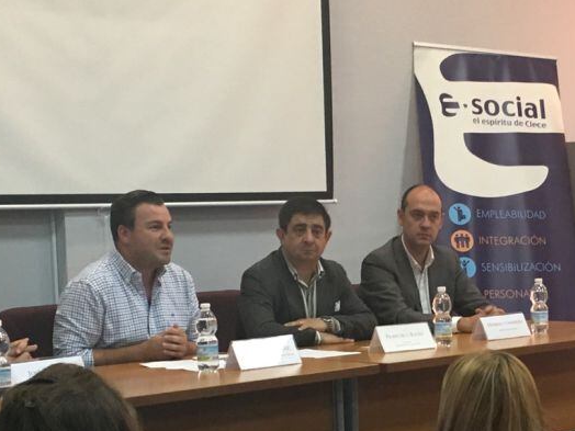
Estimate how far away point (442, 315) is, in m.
4.000
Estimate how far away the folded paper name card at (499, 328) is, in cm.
427.5
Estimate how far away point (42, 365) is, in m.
2.957
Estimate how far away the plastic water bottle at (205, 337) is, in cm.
339.5
